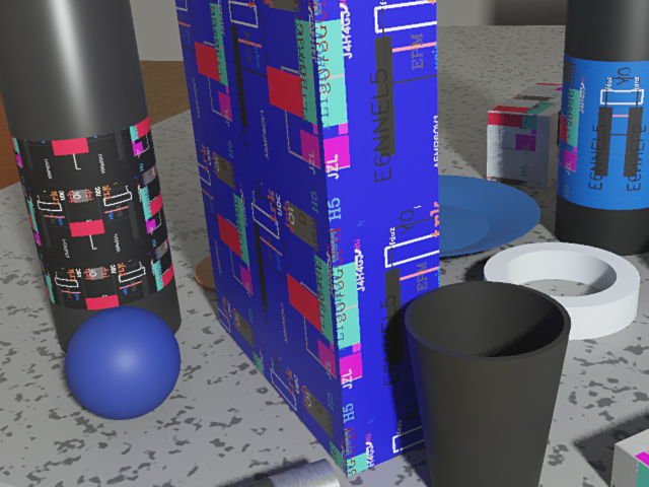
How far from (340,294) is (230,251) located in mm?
150

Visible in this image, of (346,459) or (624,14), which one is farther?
(624,14)

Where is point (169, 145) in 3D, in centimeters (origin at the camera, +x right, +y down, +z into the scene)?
(-20.6, -13.0, 102.4)

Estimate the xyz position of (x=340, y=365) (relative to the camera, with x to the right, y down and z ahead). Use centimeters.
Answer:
(0.8, 5.9, 37.4)

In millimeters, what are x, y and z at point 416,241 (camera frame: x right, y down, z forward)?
(44, -1, 370)

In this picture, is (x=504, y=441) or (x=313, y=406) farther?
(x=313, y=406)

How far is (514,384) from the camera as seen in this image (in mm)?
323

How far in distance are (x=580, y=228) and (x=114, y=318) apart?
0.38 meters

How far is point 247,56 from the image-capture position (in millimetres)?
385

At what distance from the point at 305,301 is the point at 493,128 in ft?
1.48

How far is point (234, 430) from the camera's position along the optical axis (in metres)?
0.44

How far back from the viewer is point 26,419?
0.47 metres

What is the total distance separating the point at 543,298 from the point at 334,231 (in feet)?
0.35

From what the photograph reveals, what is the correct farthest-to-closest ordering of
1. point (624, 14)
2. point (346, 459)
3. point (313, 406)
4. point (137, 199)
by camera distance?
point (624, 14) → point (137, 199) → point (313, 406) → point (346, 459)

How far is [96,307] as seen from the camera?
50.9cm

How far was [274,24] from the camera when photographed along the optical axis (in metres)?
0.35

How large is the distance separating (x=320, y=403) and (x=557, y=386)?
12.7cm

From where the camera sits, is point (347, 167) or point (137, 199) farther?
point (137, 199)

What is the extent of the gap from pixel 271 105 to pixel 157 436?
204mm

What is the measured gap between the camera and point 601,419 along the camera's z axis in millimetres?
430

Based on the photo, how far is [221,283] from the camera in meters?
0.53

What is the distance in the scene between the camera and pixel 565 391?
0.46 m

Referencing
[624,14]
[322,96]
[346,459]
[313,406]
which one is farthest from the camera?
[624,14]
